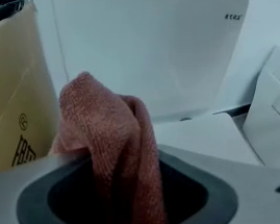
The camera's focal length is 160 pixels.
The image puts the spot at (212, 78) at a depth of 32.9 cm.
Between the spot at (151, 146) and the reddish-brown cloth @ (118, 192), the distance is 3.2 cm.
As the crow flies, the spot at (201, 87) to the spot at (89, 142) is 31.0 cm.
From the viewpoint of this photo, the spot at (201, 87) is 33.6 cm away.
